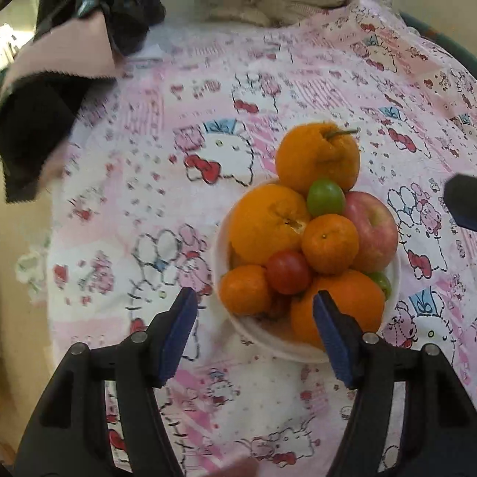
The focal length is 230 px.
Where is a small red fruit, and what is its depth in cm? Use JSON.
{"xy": [288, 271], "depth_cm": 15.8}
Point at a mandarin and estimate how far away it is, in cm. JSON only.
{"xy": [330, 243], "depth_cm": 14.9}
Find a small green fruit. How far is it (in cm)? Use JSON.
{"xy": [325, 197], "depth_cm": 16.8}
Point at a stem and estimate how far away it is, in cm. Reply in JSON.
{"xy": [341, 132], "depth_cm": 16.2}
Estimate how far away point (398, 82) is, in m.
0.41
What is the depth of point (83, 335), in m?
0.18
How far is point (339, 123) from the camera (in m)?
0.32
